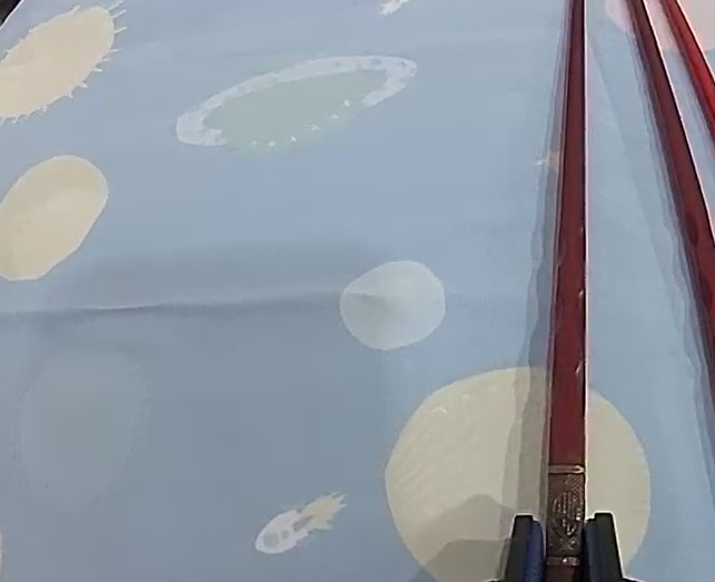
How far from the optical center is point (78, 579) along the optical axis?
138 mm

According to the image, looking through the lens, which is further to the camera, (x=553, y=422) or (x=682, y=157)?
(x=682, y=157)

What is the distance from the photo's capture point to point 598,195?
16.8 centimetres

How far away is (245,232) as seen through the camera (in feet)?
0.594

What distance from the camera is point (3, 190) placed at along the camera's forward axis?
214 millimetres

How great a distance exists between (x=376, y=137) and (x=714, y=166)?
3.75 inches

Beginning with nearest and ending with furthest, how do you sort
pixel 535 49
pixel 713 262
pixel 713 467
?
1. pixel 713 467
2. pixel 713 262
3. pixel 535 49

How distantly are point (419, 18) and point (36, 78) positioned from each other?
0.155m

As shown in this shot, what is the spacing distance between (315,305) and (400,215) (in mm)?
32

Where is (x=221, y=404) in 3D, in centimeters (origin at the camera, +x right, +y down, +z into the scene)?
(-3.2, 2.5, 15.5)

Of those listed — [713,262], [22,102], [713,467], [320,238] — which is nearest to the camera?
[713,467]

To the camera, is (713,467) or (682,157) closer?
(713,467)

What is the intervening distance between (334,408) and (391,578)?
0.128 feet

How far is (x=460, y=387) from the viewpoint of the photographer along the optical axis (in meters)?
0.146

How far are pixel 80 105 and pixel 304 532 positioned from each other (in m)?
0.175

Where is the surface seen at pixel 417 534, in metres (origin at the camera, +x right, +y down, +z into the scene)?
(0.011, 0.048, 0.131)

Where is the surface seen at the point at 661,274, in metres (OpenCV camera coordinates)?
(0.072, -0.005, 0.152)

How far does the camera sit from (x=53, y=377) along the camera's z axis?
0.552ft

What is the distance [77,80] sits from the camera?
0.240m

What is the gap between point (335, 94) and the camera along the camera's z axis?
8.08 inches

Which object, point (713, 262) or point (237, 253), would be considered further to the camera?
point (237, 253)

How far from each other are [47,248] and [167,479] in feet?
0.288

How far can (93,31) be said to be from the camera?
0.845 feet
